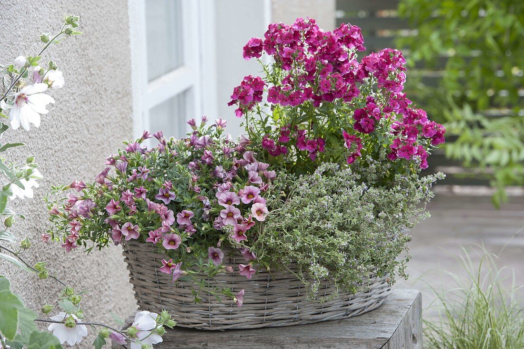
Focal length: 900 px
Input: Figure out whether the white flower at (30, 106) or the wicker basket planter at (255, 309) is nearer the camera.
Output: The white flower
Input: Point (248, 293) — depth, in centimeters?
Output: 149.7 cm
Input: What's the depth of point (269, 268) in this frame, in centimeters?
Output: 146.3 cm
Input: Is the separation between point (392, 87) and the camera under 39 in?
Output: No
